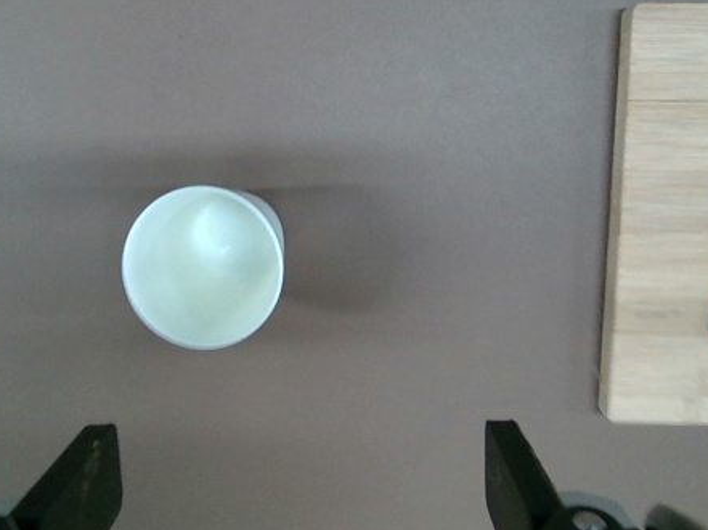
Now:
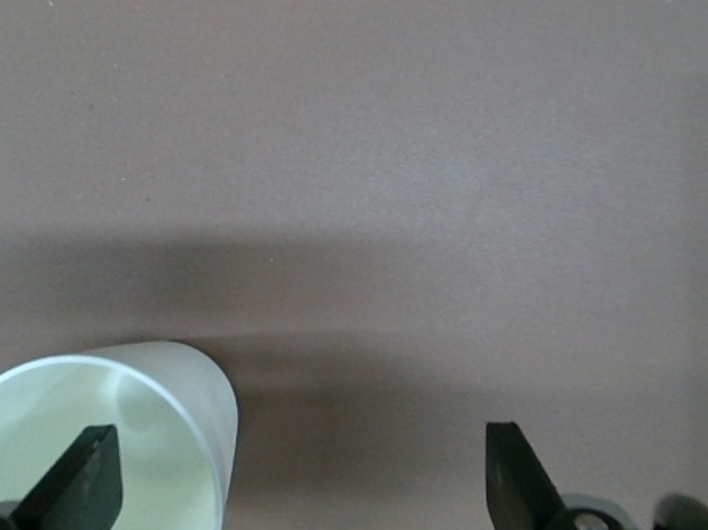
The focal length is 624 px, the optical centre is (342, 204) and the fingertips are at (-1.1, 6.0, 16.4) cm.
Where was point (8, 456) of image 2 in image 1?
[155, 256]
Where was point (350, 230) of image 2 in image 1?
[355, 118]
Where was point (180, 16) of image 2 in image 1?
out of view
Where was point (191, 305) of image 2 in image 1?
[253, 169]
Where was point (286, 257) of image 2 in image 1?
[313, 137]
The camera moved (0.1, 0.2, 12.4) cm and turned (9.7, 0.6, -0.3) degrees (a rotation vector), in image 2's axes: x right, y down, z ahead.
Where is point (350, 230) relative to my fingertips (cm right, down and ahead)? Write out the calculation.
Match in image 1: (355, 118)
Lens distortion: small
Without the rotation = (355, 118) rotated by (-9.7, -0.6, 0.3) degrees = (349, 224)
Disparity in y = 224 − 230 = -6 px, too small to triangulate
Depth ≈ 23.5 cm
Right of the camera = (x − centre x) × depth ÷ focal length = (350 − 342) × 23.5 ÷ 624 = 0.3 cm
Down from the camera = (y − centre y) × depth ÷ focal length = (230 − 204) × 23.5 ÷ 624 = 1.0 cm
Offset = (right, down, depth) − fingertips = (0.3, 1.0, 23.5) − (-1.1, 6.0, 16.4) = (1.4, -5.0, 7.1) cm
Between the fingers? no
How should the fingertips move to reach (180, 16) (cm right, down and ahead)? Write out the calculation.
Match in image 1: out of view, so can't triangulate
Depth ≈ 23.8 cm
Right of the camera = (x − centre x) × depth ÷ focal length = (180 − 342) × 23.8 ÷ 624 = -6.2 cm
Down from the camera = (y − centre y) × depth ÷ focal length = (16 − 204) × 23.8 ÷ 624 = -7.2 cm
Offset = (right, down, depth) − fingertips = (-6.2, -7.2, 23.8) − (-1.1, 6.0, 16.4) = (-5.1, -13.2, 7.4) cm
Between the fingers? no
